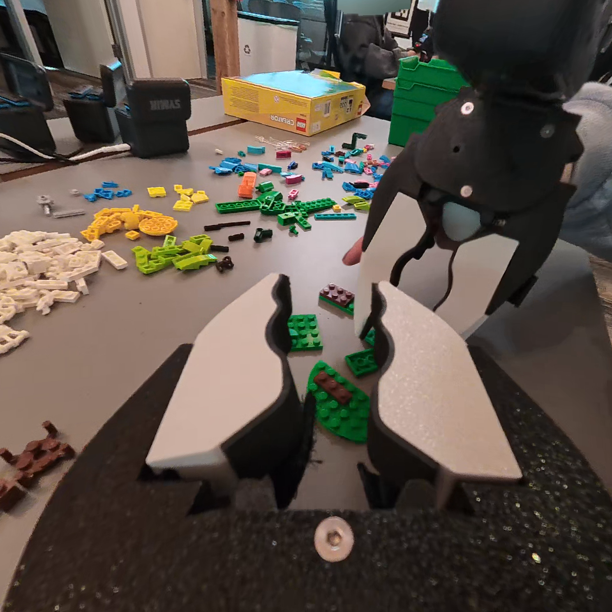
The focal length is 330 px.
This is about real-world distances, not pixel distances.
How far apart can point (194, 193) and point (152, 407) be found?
0.347 m

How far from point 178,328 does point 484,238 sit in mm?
196

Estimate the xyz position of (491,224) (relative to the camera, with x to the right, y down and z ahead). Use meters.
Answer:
(0.099, -0.043, 0.170)

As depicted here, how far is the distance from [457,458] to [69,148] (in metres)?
0.562

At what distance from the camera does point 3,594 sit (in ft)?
0.412

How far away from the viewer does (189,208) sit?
355mm

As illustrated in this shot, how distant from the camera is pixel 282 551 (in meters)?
0.048

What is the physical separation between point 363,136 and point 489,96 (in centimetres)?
44.1

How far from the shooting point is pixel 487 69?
10.6cm

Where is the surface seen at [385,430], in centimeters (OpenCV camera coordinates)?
(1.7, 2.6, 6.9)

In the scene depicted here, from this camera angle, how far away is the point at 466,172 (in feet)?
0.551

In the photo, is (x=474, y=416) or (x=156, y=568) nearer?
(x=156, y=568)

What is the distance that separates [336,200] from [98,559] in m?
0.401

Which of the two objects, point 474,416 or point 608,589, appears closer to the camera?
point 608,589

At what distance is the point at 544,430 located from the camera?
2.60 inches

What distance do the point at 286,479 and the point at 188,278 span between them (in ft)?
0.577

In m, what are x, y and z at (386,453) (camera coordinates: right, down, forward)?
(0.018, 0.032, 0.070)

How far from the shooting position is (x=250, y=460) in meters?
0.067

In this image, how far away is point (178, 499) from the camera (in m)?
0.059

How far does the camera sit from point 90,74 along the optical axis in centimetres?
411.4
